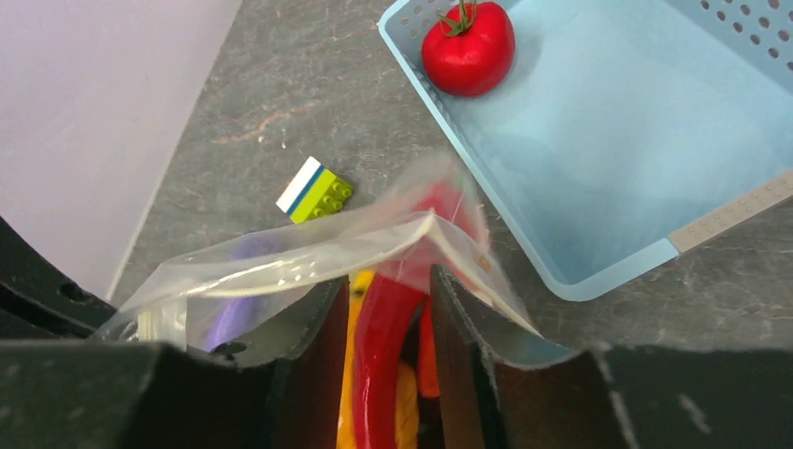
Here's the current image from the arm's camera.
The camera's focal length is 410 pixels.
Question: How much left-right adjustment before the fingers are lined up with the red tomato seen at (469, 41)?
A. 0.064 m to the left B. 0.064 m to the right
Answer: B. 0.064 m to the right

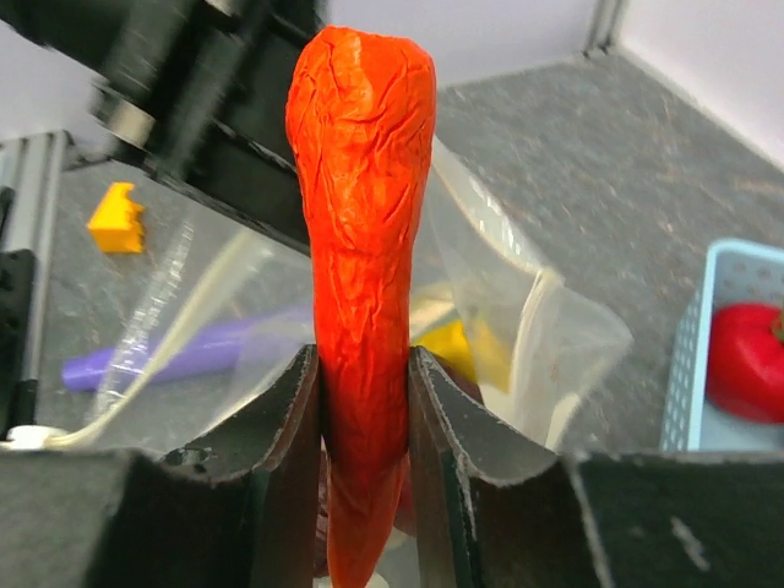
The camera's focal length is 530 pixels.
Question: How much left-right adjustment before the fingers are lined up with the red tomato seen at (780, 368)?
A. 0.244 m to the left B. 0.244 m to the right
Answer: B. 0.244 m to the right

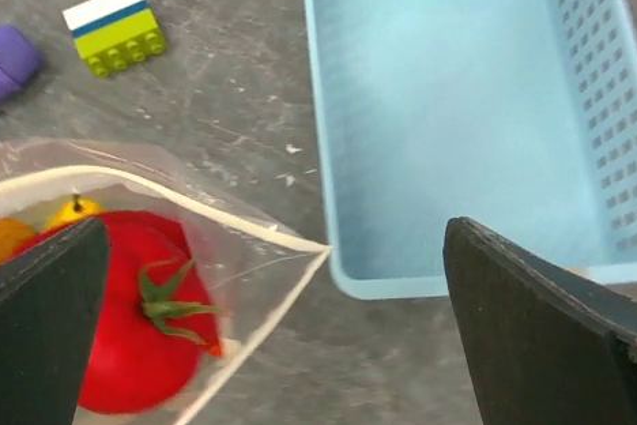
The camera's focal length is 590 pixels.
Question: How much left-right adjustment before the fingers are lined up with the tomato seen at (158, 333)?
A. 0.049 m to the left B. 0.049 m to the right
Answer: A. 0.049 m to the left

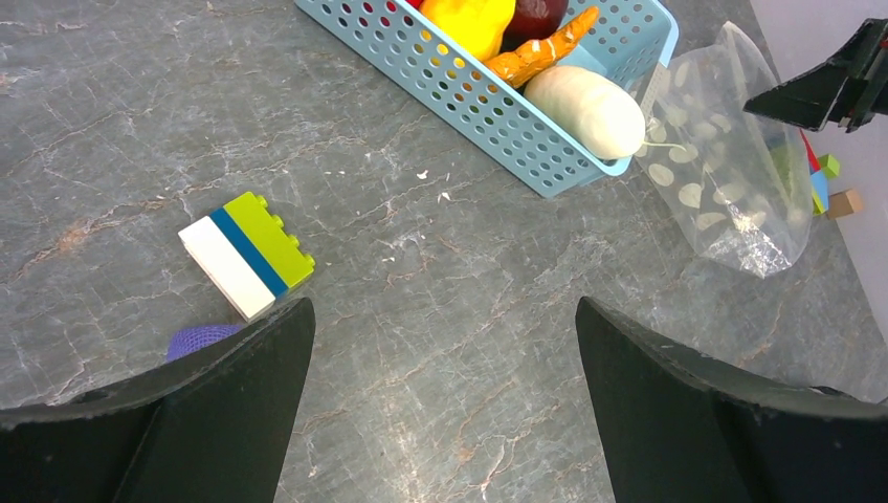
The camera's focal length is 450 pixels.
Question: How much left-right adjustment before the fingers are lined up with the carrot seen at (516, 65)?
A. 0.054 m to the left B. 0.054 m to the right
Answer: B. 0.054 m to the right

